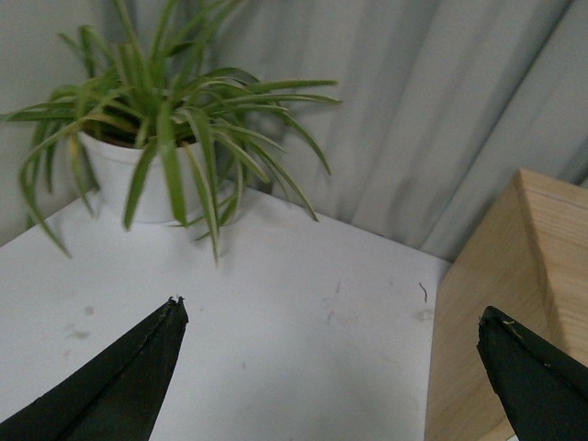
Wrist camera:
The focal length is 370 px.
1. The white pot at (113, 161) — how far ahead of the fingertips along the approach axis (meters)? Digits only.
0.338
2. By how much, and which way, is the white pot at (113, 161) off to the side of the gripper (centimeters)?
left: 22.3
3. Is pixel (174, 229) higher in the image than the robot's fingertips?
yes
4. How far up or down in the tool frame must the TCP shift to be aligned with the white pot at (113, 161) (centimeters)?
down: 8.1
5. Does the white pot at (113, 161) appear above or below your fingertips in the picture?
above
